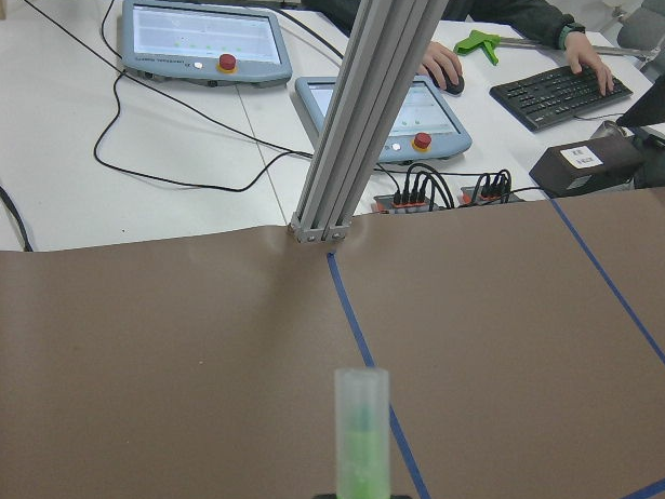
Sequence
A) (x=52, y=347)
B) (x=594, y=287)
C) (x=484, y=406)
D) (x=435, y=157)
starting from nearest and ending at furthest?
(x=52, y=347)
(x=484, y=406)
(x=594, y=287)
(x=435, y=157)

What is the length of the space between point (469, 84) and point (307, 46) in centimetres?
37.6

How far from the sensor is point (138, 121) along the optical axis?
32.02 inches

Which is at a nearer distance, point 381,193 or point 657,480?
point 657,480

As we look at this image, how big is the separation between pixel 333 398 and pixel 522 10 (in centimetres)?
125.8

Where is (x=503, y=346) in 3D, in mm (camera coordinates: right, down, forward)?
(203, 115, 596)

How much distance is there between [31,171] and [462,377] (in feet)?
2.088

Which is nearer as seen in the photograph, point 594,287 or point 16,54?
point 594,287

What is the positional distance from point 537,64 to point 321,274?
1020 mm

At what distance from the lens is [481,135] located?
1.036 metres

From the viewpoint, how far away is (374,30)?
0.409 meters

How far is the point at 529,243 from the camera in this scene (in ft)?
2.354

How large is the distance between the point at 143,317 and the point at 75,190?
303mm

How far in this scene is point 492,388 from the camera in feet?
1.829

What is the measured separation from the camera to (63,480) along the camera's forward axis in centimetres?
40.0

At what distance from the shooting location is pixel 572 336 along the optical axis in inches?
24.95

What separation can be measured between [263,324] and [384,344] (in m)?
0.135

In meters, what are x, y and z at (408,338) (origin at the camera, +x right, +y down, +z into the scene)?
(0.086, 0.101, 0.568)

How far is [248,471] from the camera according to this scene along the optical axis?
1.444 feet

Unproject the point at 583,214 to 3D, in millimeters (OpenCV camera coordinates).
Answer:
(393, -55, 790)

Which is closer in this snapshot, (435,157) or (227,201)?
(227,201)

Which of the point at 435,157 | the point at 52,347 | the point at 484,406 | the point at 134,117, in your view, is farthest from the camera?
the point at 435,157

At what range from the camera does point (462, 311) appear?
612 millimetres
